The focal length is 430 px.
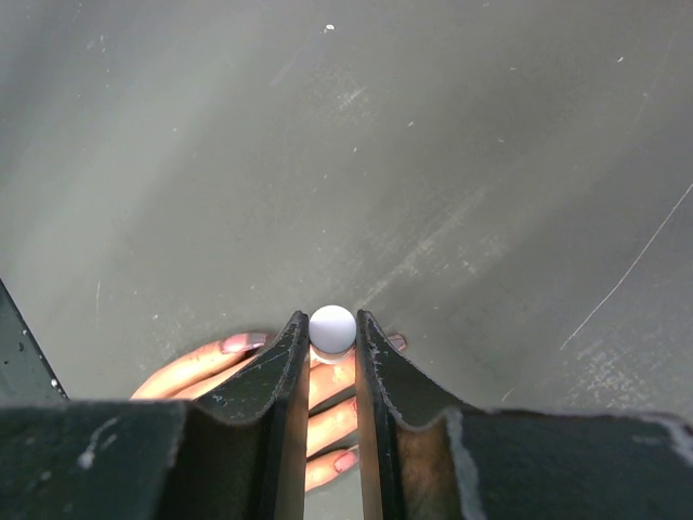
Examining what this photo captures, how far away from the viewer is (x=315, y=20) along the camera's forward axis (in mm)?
202

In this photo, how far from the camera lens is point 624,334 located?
0.518 ft

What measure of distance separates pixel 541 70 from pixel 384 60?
0.066m

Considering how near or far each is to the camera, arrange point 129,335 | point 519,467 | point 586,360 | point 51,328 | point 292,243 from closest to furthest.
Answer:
point 519,467 < point 586,360 < point 292,243 < point 129,335 < point 51,328

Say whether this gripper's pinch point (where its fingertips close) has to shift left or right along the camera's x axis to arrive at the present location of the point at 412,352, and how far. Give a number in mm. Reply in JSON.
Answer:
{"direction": "right", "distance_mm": 33}

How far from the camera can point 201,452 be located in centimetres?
4.2

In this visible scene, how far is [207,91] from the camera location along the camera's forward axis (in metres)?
0.229

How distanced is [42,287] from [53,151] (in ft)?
0.307

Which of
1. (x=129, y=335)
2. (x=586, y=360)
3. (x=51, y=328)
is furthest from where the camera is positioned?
(x=51, y=328)

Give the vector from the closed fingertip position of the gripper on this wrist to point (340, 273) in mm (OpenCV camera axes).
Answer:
(1, -15, 53)

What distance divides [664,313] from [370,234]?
117 millimetres

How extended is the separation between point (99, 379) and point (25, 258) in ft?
0.350

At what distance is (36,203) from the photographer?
290mm

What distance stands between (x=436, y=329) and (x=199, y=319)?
132 mm

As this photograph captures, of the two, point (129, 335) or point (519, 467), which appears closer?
point (519, 467)

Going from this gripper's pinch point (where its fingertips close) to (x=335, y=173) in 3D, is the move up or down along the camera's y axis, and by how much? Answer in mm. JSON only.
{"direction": "up", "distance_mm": 63}

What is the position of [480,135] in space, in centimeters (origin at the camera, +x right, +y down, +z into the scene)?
(5.5, -5.3, 17.5)

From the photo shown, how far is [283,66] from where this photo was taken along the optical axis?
0.688ft

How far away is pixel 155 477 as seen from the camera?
0.032 meters

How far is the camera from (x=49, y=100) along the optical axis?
28.0 cm

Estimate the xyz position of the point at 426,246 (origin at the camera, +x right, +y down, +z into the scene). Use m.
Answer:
(0.035, -0.007, 0.186)

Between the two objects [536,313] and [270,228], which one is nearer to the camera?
[536,313]

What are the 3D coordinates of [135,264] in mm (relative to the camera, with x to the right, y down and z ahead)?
(-127, 1, 255)

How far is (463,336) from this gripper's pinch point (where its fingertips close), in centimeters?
6.4

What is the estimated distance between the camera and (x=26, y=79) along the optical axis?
28.9 centimetres

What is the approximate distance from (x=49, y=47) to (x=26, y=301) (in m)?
0.174

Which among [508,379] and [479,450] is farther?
[508,379]
